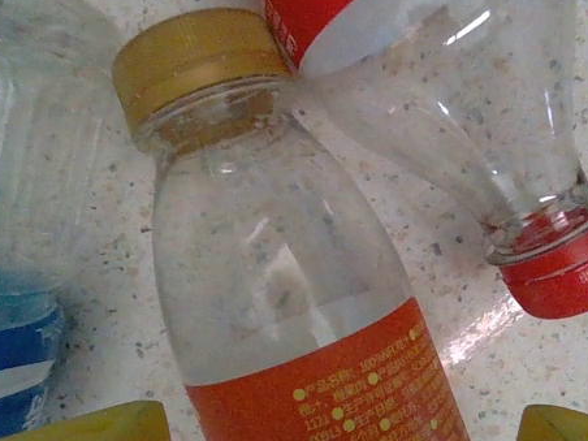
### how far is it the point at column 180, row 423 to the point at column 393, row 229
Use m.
0.086 metres

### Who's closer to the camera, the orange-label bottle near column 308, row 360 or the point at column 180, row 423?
The orange-label bottle near column 308, row 360

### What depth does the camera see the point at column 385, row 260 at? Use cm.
10.8 centimetres

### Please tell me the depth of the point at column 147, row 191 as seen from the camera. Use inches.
5.9 inches

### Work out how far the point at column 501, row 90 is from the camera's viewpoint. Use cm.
10.4 centimetres

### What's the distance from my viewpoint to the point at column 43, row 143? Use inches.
5.4 inches

